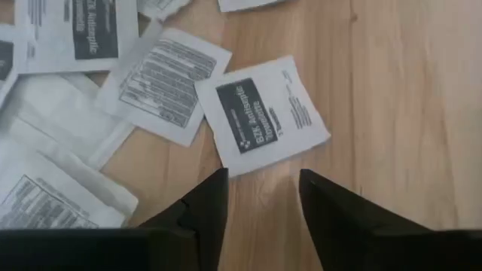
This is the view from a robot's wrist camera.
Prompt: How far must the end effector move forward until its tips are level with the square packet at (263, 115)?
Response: 0.8 inches

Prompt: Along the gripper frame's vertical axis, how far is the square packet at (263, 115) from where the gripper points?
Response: 0.9 inches up

